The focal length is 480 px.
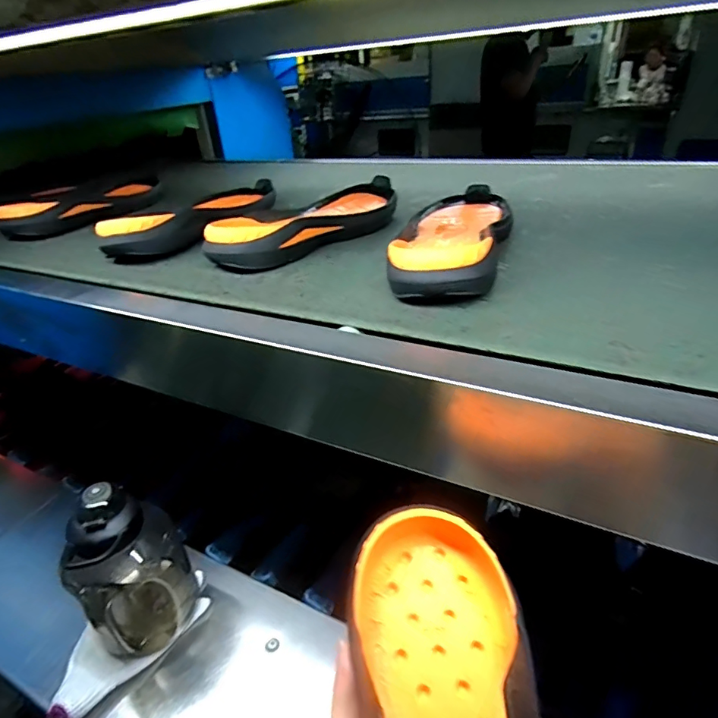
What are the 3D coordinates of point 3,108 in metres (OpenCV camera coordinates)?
(-0.550, -0.387, 0.743)

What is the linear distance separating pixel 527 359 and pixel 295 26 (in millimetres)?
1209

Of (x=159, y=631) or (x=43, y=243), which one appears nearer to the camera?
(x=159, y=631)

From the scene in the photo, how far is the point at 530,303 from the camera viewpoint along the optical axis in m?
0.43

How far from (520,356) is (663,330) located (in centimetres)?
11.7

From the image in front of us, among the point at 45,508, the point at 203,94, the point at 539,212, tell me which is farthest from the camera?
the point at 203,94

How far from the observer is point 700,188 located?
700 mm

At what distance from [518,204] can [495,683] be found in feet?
1.91

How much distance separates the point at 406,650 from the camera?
0.29 meters

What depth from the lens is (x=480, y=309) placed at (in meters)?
0.42

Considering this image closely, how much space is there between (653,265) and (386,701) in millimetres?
446

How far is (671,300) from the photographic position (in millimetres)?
412

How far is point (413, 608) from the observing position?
30.3 centimetres

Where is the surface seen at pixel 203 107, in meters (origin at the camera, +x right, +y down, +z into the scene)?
(-0.390, -0.629, 1.201)

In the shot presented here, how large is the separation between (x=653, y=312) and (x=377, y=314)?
0.755ft

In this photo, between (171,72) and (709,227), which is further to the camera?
(171,72)

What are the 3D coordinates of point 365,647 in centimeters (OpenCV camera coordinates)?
(0.4, 17.0, 28.3)

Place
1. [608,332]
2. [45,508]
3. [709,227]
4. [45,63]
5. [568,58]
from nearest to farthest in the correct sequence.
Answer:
[608,332] < [709,227] < [45,63] < [45,508] < [568,58]

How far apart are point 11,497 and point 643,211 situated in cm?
109.3

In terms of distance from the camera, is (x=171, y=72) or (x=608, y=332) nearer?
(x=608, y=332)

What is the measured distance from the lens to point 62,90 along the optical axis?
2.713ft

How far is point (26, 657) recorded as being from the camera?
0.60 metres

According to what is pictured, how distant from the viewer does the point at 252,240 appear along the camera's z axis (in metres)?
0.54
